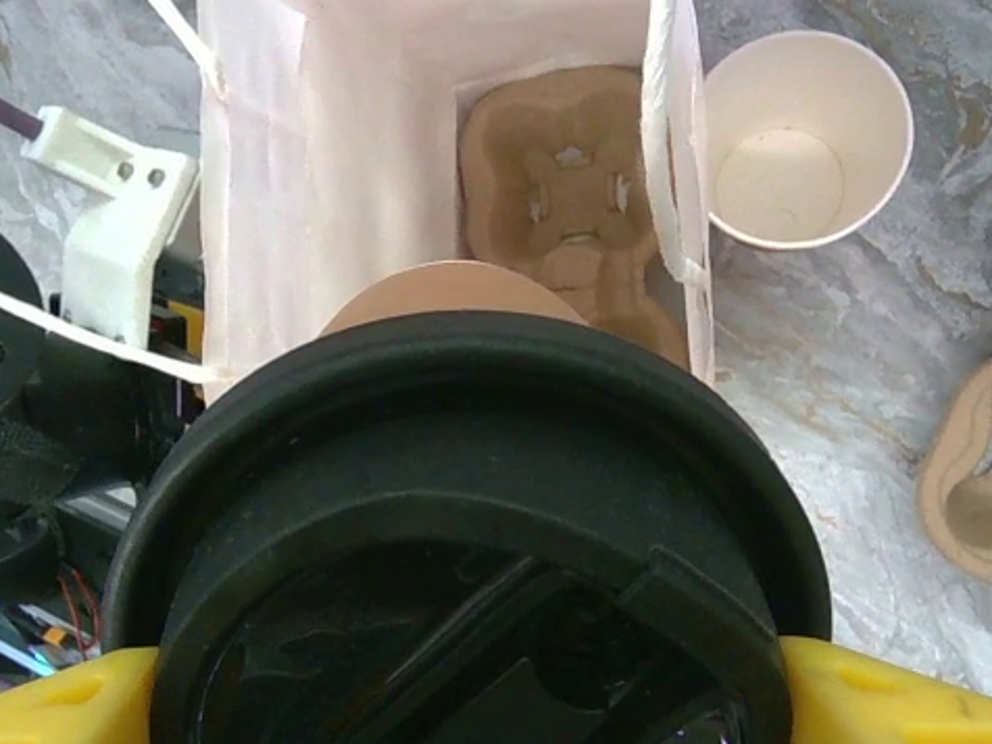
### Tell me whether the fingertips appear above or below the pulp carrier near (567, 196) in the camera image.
below

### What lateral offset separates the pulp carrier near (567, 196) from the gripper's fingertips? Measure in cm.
right: 5.8 centimeters

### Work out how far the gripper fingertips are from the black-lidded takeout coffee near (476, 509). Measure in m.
0.032 meters

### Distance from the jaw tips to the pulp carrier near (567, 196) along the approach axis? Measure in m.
0.353 meters

